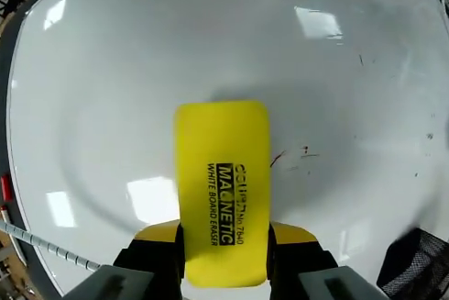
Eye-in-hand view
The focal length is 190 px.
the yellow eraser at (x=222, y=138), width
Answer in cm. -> 4.3 centimeters
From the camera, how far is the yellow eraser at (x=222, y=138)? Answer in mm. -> 90 millimeters
